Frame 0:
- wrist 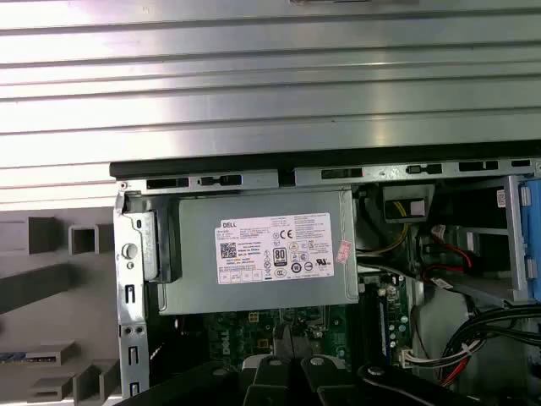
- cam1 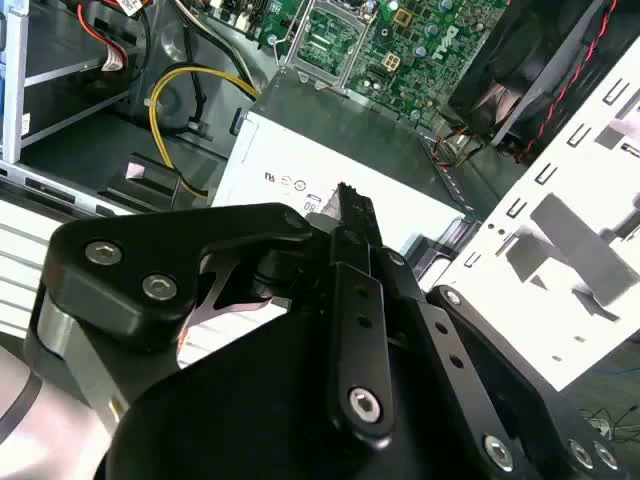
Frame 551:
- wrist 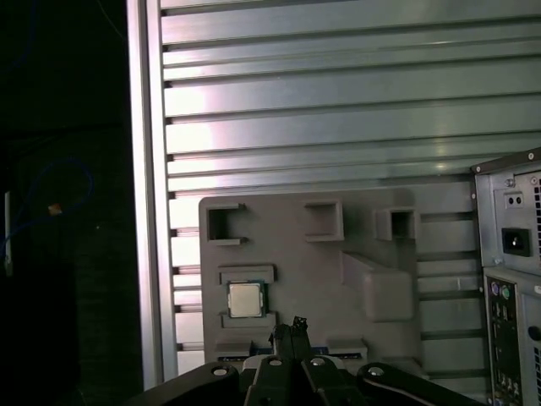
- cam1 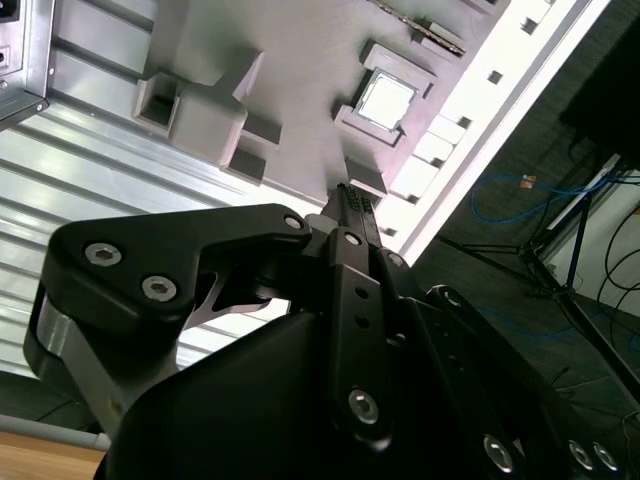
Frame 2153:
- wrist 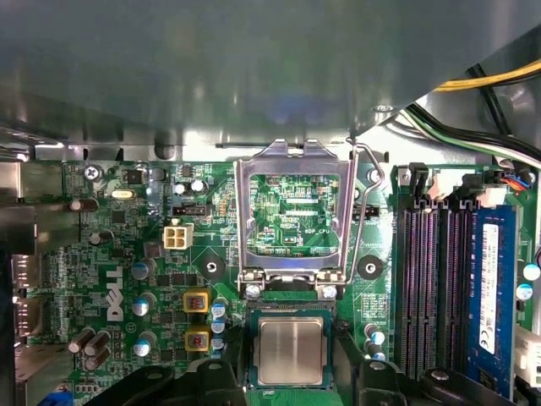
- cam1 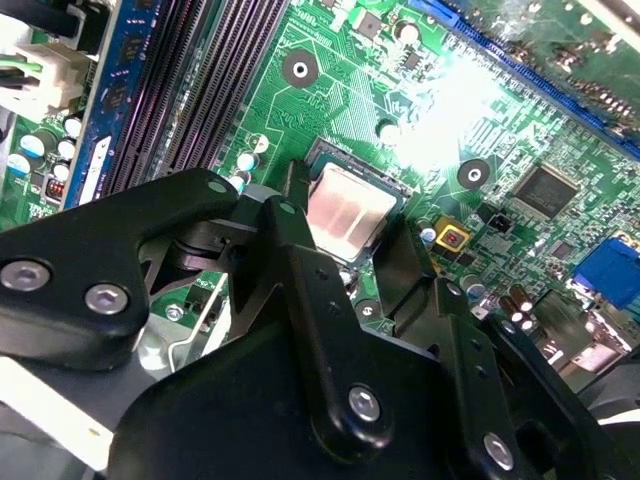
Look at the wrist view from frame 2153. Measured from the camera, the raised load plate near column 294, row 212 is 0.16 m away.
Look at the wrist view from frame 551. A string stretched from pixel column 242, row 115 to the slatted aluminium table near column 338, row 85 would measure 0.11 m.
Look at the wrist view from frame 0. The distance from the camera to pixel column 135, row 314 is 0.21 m.
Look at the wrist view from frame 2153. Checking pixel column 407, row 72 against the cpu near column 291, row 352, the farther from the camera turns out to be the cpu near column 291, row 352.
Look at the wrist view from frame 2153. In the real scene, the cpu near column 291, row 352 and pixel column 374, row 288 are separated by 0.05 m, point to point.
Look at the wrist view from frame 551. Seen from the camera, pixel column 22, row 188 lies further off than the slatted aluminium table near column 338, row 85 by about 0.91 m.
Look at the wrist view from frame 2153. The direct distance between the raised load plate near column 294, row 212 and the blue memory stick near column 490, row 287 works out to 0.09 m.
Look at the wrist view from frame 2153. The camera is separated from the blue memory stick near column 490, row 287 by 0.14 m.
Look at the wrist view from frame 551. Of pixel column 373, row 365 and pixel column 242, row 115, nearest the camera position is pixel column 373, row 365.
